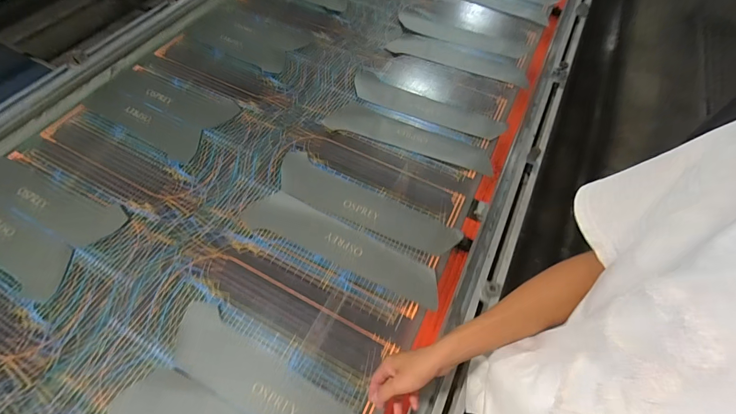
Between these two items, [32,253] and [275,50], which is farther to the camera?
[275,50]

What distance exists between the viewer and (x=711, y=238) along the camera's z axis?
0.785 ft

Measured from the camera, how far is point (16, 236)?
28.29 inches

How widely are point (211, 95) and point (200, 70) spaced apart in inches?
4.55

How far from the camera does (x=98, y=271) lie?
2.245 ft

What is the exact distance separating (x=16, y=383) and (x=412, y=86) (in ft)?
3.631

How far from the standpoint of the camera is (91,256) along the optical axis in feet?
2.302

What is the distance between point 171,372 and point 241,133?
1.866 ft

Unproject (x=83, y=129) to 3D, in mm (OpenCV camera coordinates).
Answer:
(-744, -201, 875)

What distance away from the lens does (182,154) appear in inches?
33.21

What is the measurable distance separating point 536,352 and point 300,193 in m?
0.564

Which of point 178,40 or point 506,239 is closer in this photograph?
point 506,239

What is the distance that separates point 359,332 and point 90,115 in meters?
0.914

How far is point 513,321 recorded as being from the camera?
0.452 metres

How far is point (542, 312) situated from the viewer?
442 mm

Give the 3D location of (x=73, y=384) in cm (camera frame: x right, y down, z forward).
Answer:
(-51.3, 30.9, 58.2)

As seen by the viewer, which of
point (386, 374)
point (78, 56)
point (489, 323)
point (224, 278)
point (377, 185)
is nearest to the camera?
point (489, 323)

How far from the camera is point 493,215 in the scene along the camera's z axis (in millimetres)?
794

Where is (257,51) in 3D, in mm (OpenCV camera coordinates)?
(-341, -481, 1034)

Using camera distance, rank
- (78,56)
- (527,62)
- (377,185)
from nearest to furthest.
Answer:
(377,185)
(78,56)
(527,62)

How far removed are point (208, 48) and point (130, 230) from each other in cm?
62.5

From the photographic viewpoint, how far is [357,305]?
667 mm

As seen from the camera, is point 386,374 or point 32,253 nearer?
point 386,374
